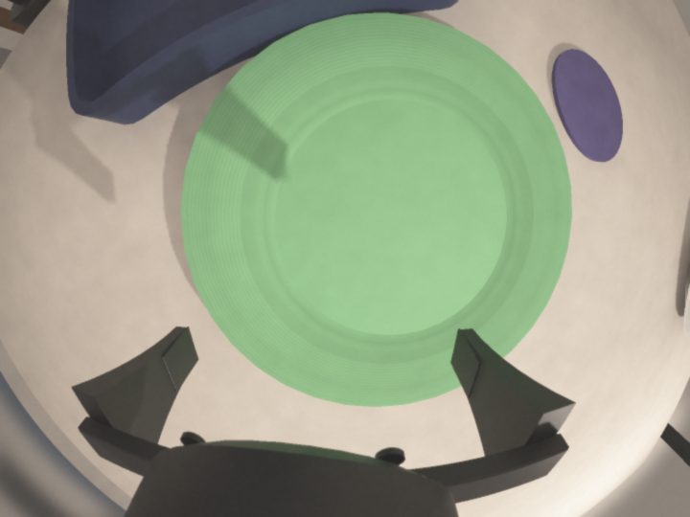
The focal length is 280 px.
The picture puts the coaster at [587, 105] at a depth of thirteen centimetres.
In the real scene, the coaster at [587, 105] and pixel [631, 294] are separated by nineteen centimetres, point to point.
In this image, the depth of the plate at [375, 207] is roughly fourteen centimetres.
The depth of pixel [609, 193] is fifteen centimetres.
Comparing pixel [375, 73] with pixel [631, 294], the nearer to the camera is pixel [375, 73].
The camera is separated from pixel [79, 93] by eight centimetres.
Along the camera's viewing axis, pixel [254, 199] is thirteen centimetres out.
